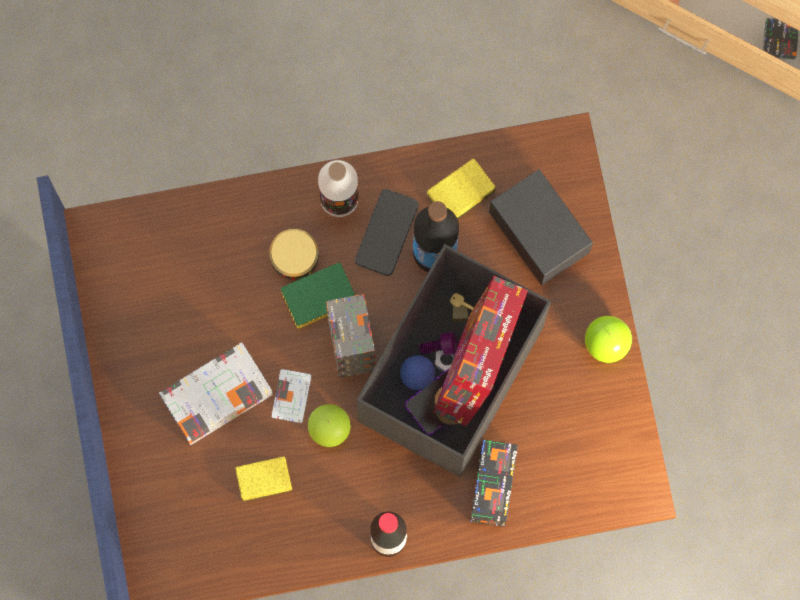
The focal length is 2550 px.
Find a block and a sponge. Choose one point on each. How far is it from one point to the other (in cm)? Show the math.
Block: pixel (459, 313), depth ≈ 439.1 cm
Sponge: pixel (263, 478), depth ≈ 432.7 cm
Difference in the image plane ≈ 43.7 cm
Depth difference = 439.1 − 432.7 = 6.4 cm
Total distance = √(difference in the image plane² + depth difference²) = √(43.7² + 6.4²) = 44.2 cm
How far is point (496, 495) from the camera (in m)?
4.28
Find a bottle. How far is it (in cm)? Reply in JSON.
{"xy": [433, 233], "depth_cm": 422.0}
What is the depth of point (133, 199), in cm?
446.2
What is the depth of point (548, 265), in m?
4.36
